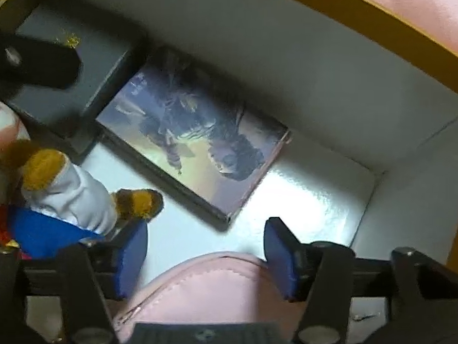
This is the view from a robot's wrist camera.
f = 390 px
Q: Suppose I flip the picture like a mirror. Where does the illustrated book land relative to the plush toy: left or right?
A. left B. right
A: A
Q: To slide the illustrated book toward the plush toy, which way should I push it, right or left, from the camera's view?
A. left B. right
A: A
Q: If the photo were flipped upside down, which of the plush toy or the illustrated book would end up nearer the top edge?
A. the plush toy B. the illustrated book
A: A
